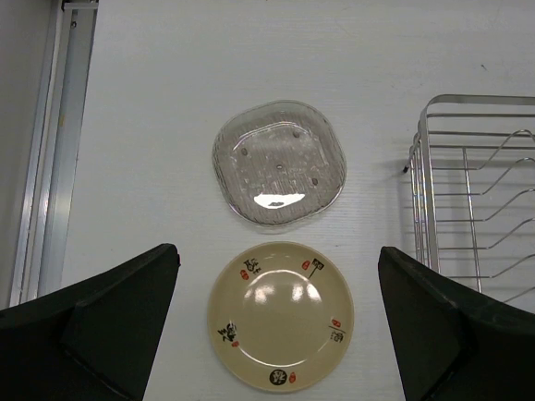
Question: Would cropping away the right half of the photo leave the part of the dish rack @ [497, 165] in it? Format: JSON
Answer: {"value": "no"}

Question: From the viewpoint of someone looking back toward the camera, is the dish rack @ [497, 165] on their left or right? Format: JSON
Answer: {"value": "left"}

